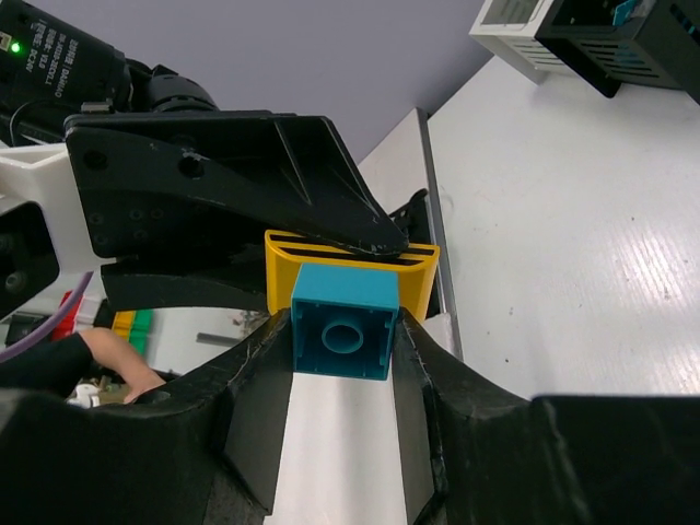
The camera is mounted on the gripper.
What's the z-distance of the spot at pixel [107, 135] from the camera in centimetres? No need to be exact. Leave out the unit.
15
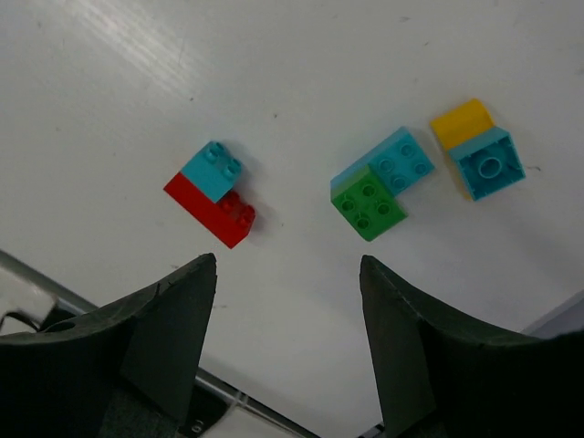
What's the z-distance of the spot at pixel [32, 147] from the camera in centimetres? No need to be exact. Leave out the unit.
27
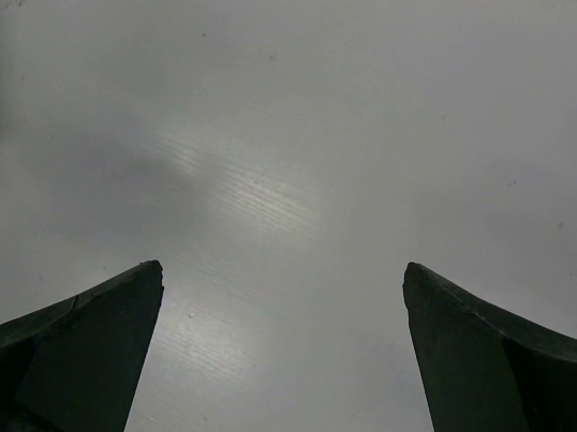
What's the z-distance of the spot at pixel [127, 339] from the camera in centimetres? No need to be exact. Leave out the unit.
12
